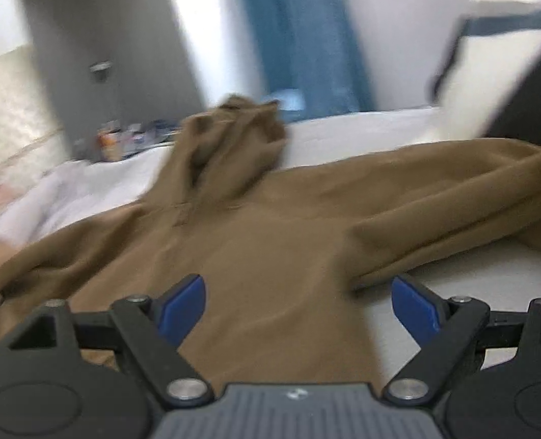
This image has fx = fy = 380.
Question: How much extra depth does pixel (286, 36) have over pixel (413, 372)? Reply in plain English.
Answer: About 2.071 m.

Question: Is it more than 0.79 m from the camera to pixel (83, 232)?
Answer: Nope.

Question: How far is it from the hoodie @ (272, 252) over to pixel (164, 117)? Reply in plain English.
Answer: It's about 1.406 m.

